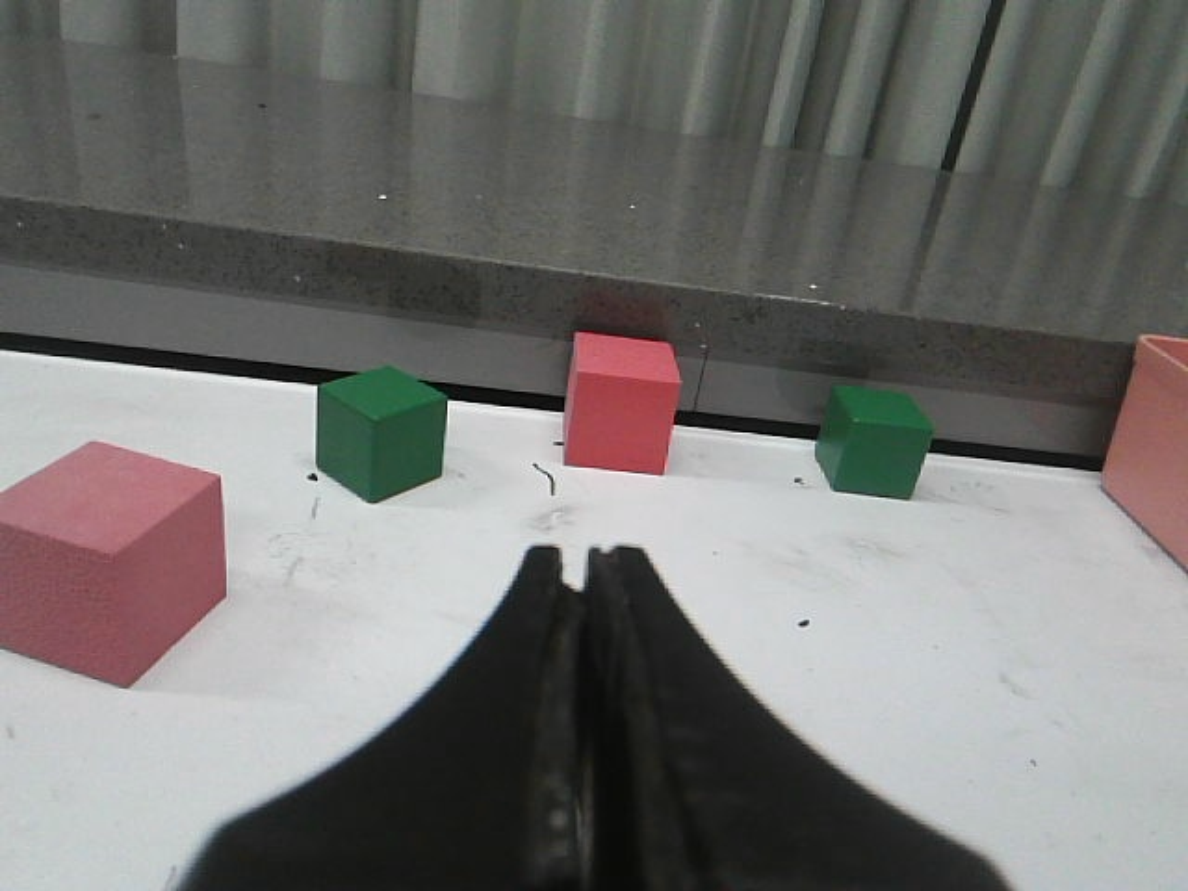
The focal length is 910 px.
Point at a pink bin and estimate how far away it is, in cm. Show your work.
Position in the image: (1144, 477)
Opposite edges: (1145, 336), (1145, 528)
Apparent span = 528 - 336 = 192 px
Physical span ≈ 11.5 cm
Distance = focal length × physical span / apparent span = 910 × 11.5 / 192 = 54.5 cm
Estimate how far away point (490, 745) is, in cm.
6.8
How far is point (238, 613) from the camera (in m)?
0.378
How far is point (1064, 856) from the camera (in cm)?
32.5
